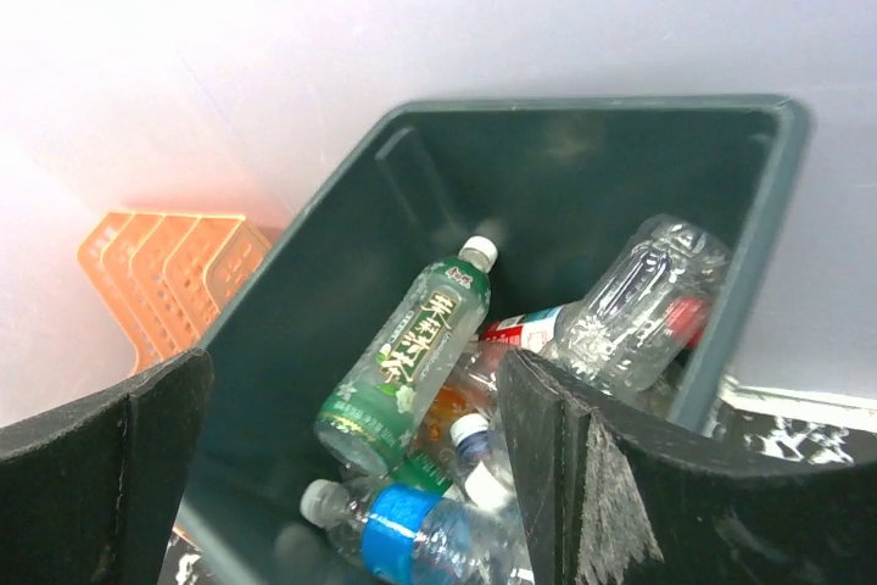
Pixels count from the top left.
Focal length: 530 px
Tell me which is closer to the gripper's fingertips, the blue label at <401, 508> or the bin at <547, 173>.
blue label
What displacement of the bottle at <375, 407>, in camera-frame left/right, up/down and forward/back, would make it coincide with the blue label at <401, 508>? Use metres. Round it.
0.02 to the right, 0.06 down, 0.02 back
